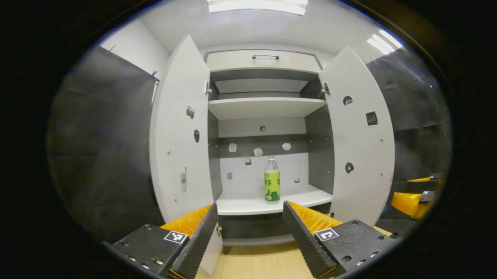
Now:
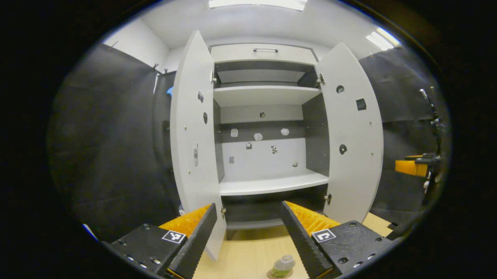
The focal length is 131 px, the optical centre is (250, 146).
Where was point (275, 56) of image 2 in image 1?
[276, 64]
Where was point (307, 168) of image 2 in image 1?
[309, 184]
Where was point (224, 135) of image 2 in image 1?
[222, 150]
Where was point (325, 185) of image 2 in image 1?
[328, 204]
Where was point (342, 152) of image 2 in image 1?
[348, 171]
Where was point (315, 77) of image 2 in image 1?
[319, 87]
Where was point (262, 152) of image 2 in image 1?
[261, 168]
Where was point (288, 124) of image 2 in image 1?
[290, 138]
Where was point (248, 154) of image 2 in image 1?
[248, 170]
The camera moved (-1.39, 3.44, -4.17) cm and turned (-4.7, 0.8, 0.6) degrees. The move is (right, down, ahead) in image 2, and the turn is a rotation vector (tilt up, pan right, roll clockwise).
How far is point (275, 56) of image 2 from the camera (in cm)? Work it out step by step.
Match in image 1: (276, 64)
Lens distortion: too large to triangulate
Estimated depth: about 43.0 cm
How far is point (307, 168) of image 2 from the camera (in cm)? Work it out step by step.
Match in image 1: (309, 184)
Lens distortion: too large to triangulate
Estimated depth: about 71.5 cm
